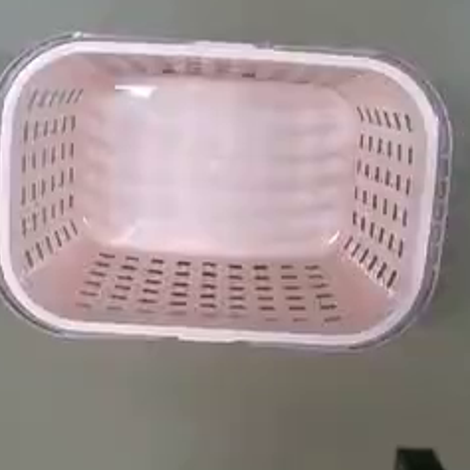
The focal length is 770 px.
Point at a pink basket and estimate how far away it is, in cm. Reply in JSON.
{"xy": [221, 193], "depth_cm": 67.1}
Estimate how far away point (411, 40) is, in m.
0.655
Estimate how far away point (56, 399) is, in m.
0.708
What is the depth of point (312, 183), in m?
0.669
